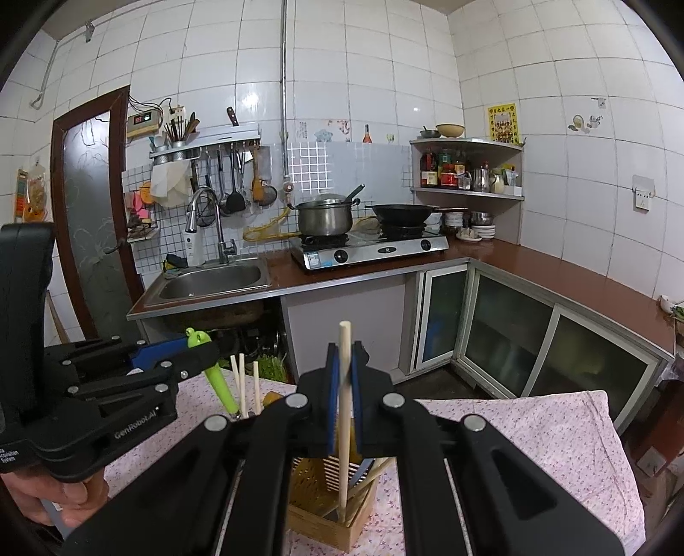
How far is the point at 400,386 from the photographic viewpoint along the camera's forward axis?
1.37 meters

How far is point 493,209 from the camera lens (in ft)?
5.10

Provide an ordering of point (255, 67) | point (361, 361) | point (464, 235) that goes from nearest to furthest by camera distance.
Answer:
point (361, 361)
point (255, 67)
point (464, 235)

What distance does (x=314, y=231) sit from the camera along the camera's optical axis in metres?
1.12

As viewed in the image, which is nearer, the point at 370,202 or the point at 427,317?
the point at 427,317

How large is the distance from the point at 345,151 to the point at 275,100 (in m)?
0.51

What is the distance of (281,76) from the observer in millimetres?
1122

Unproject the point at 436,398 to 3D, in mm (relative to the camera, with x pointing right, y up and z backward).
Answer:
(518, -645, -1279)

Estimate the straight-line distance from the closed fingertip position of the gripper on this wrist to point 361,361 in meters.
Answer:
0.02

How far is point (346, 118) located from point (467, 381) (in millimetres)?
1694

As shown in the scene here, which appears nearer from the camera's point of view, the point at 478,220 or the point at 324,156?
the point at 324,156

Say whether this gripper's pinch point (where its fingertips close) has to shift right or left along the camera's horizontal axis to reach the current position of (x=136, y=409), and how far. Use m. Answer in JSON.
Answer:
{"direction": "left", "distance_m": 0.090}

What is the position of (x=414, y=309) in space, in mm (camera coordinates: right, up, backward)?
(338, -137, -1207)

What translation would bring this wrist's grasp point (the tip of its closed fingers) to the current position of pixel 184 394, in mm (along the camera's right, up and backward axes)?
(-315, -190, -292)

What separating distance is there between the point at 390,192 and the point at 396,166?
0.18 metres

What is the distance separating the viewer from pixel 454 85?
1489mm

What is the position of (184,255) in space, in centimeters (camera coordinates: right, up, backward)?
(-86.5, 13.6, -126.1)

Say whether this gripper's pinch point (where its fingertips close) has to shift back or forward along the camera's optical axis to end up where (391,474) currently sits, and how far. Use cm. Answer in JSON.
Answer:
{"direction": "forward", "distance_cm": 15.8}

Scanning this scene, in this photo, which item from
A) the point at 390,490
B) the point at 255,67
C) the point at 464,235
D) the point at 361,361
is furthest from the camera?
the point at 464,235

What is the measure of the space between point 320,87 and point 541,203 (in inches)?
58.33

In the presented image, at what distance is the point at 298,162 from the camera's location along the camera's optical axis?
1.33 m

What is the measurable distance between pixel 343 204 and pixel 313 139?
0.56m

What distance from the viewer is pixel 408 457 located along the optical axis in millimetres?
55

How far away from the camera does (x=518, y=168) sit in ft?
4.22

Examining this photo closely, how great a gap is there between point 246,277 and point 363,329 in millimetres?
578

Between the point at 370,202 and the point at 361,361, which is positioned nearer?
the point at 361,361

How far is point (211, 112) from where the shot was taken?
1.07 meters
